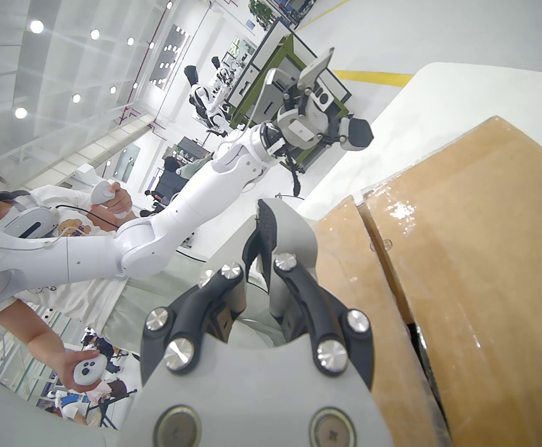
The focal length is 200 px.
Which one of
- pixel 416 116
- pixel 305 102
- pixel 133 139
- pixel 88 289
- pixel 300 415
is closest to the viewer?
pixel 300 415

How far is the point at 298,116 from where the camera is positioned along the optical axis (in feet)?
0.941

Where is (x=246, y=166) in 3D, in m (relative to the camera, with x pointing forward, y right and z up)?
(0.381, -0.033, 0.091)

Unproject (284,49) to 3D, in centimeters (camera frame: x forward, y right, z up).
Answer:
(121.8, 13.1, 103.6)

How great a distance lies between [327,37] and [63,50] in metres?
5.645

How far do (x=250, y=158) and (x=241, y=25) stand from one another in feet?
21.432

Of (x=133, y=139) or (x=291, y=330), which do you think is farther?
(x=133, y=139)

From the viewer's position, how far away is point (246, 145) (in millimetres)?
367

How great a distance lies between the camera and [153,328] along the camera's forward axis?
6.2cm

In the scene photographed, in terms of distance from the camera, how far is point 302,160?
1.696 metres

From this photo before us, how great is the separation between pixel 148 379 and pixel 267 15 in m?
6.664

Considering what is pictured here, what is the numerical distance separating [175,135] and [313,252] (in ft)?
22.017

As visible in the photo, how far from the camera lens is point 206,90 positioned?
103.45 inches

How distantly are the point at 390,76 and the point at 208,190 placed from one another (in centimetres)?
168.6

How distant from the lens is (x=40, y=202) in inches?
19.80

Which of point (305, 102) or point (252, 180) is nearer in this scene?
point (305, 102)

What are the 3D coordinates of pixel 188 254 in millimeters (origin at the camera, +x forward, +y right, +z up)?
(688, -256, -135)

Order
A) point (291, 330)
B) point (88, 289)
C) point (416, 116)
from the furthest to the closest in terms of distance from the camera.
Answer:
point (88, 289) > point (416, 116) > point (291, 330)

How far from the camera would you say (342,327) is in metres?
0.066

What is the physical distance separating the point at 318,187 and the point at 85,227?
669mm

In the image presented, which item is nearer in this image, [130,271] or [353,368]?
[353,368]

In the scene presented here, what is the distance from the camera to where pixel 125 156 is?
5.798 meters

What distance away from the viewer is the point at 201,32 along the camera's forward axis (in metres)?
4.979
